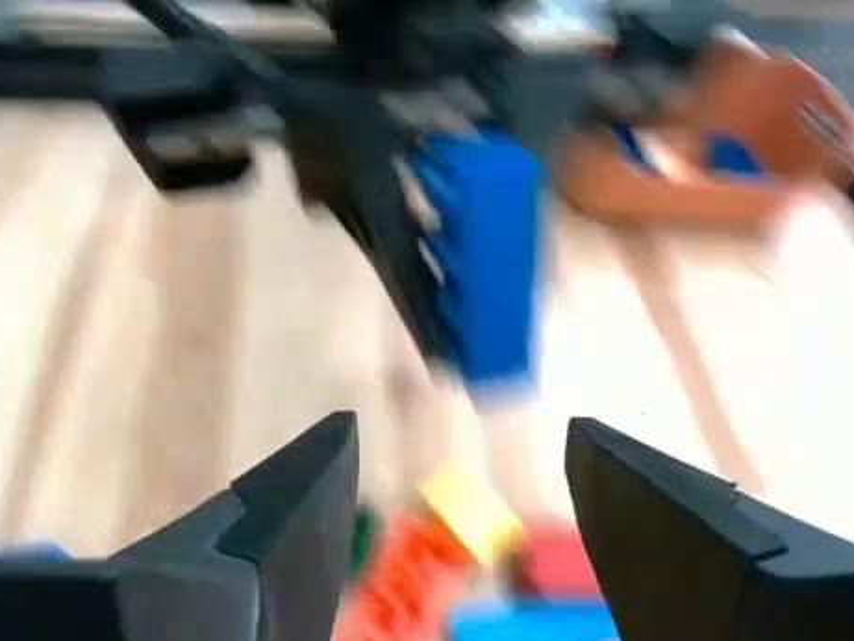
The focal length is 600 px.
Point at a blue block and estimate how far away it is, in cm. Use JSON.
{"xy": [480, 175], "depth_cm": 15.3}
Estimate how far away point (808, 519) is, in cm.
31.1
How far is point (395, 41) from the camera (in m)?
0.175
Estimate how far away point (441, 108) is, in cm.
17.9
